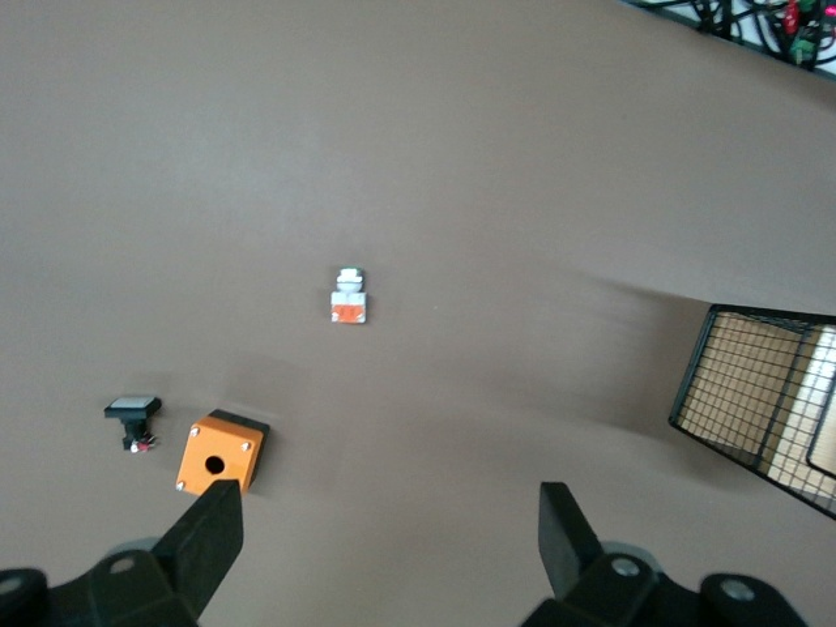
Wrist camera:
- range to the orange box near (225, 447): 55.0 centimeters
- required lateral move for the orange box near (225, 447): Left
